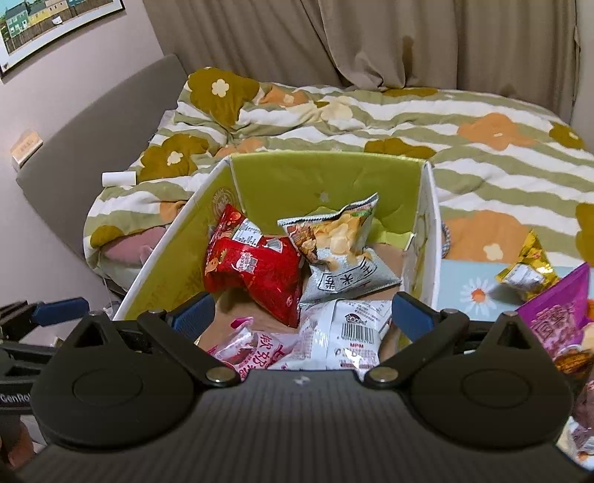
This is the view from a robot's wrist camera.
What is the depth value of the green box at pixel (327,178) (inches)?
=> 12.6
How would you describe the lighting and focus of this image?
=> Evenly lit and mostly in focus
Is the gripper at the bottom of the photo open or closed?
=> Open
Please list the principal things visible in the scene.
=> Bed, floral bedding, box, snack packets, curtains, framed picture, gripper
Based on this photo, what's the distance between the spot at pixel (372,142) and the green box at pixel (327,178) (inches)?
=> 22.3
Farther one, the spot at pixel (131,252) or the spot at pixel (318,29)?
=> spot at pixel (318,29)
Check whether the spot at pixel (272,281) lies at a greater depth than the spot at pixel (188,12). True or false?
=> false
